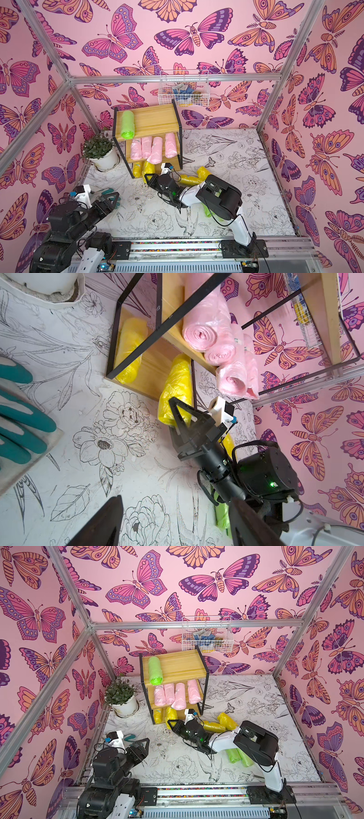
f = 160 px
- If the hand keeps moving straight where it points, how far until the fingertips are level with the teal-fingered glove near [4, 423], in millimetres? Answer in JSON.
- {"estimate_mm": 99}
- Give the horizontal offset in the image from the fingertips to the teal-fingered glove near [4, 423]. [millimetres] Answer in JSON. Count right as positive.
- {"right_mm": -199}
